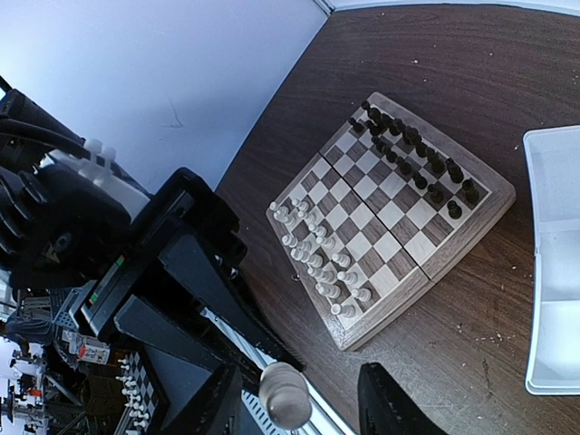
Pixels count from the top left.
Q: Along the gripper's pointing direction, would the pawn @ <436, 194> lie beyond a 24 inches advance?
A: No
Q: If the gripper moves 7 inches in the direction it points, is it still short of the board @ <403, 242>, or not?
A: Yes
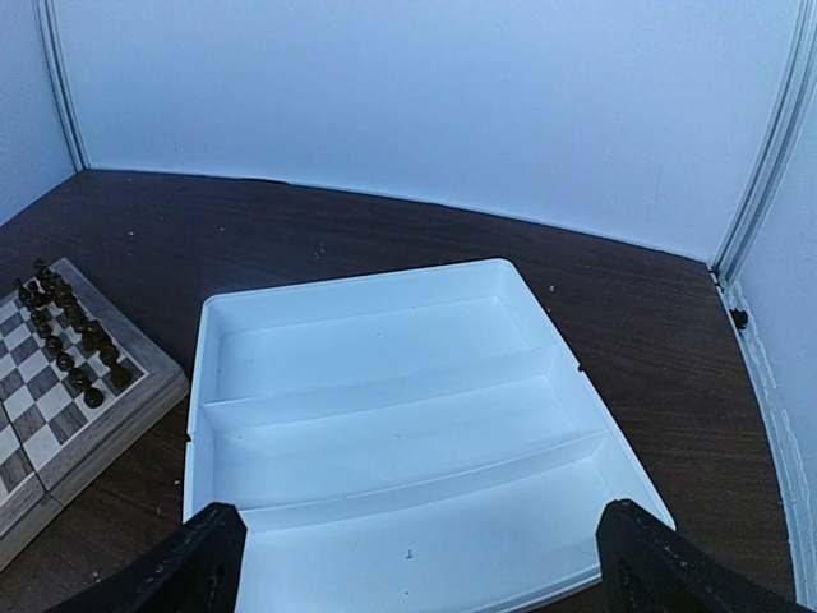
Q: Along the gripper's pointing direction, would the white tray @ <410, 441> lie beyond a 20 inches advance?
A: No
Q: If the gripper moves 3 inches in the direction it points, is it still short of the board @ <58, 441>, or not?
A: Yes
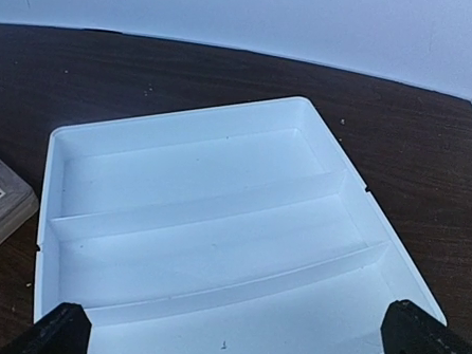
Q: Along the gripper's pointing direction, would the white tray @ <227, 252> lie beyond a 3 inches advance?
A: Yes
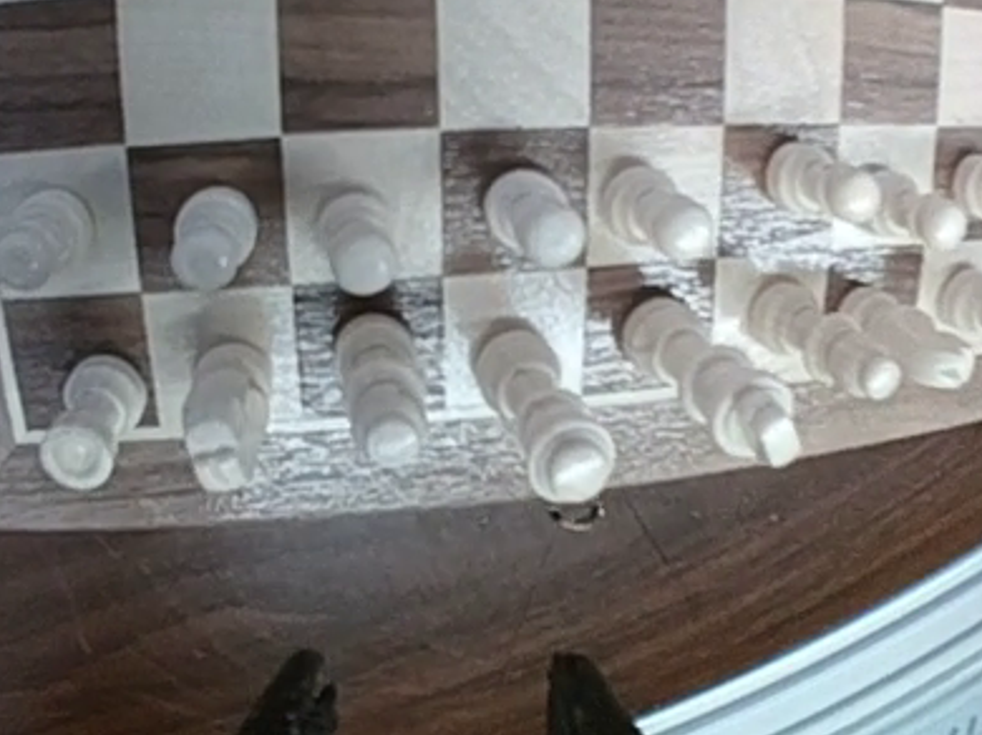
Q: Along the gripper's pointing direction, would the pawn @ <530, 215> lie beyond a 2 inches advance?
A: Yes
